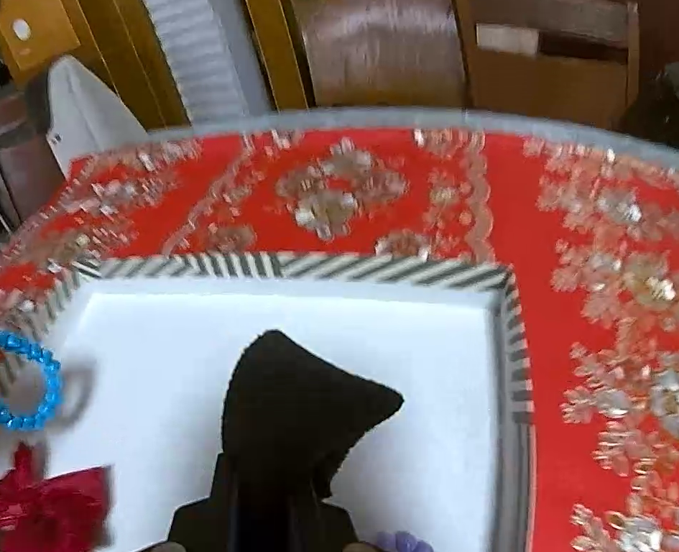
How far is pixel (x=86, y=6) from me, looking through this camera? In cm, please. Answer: 85.5 cm
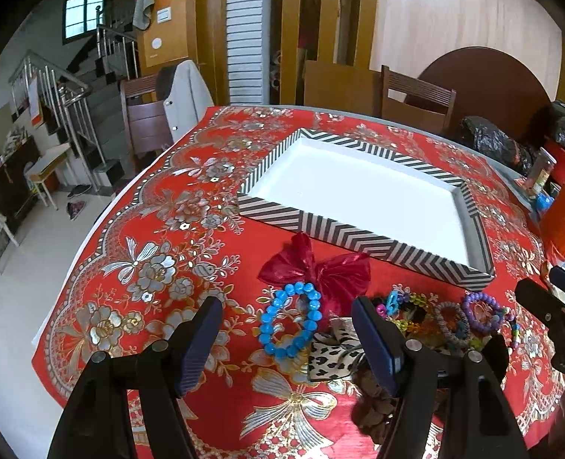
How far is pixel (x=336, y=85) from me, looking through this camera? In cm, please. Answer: 89.4 cm
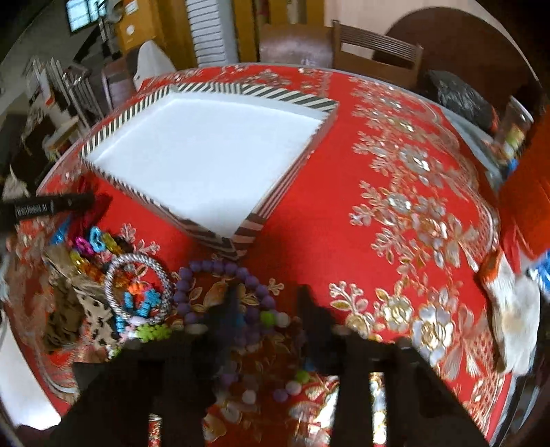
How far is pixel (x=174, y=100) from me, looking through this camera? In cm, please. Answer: 32.5 cm
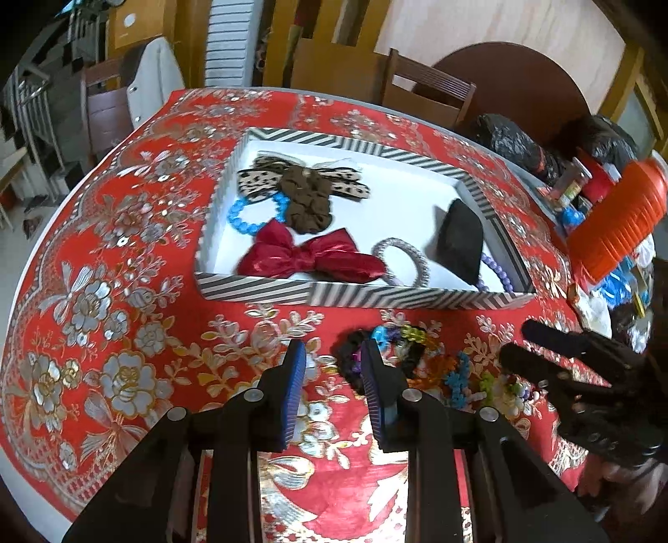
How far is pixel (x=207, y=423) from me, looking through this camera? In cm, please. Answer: 6.6 cm
